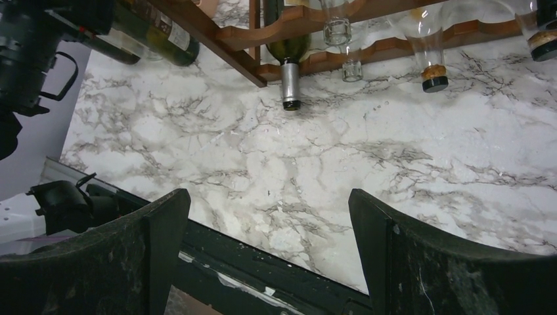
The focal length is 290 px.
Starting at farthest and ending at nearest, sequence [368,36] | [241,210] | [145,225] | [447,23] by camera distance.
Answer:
[241,210]
[368,36]
[447,23]
[145,225]

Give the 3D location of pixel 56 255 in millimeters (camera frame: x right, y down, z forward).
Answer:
(-52, 22, 65)

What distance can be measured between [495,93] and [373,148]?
16.8cm

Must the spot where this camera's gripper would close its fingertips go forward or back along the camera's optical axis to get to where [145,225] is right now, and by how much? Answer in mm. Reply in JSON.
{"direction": "back", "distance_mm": 49}

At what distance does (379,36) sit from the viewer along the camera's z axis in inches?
16.97

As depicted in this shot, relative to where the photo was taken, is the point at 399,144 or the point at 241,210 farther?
the point at 241,210

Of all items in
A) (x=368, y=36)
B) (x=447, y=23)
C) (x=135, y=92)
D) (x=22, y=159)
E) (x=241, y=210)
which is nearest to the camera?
(x=447, y=23)

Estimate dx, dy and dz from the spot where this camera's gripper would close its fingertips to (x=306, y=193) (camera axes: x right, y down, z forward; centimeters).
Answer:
(4.7, 3.5, 30.1)

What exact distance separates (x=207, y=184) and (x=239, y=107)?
0.504ft

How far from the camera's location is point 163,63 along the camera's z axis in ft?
1.999

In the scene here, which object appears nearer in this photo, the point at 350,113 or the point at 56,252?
the point at 56,252

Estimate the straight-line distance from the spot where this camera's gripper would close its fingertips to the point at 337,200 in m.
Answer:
0.299

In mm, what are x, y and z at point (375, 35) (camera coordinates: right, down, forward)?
(146, -190, 434)

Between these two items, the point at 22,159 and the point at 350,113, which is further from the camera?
the point at 22,159

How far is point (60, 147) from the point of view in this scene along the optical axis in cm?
72.6

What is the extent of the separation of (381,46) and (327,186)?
0.213 metres

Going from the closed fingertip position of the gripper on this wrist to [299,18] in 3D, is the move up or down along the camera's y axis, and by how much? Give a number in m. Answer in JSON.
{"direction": "up", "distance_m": 0.180}

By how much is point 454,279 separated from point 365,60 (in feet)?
1.342

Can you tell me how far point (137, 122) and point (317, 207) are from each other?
0.438m

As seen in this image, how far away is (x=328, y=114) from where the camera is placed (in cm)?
45.2

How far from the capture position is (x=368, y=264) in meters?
0.119

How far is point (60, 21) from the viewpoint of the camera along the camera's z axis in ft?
1.133

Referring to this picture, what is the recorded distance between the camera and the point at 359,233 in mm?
132

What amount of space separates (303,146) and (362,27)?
0.208m

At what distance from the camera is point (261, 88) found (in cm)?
50.6

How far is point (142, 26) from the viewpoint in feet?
1.490

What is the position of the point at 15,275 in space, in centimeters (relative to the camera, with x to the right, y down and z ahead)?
(-4.8, 2.1, 5.1)
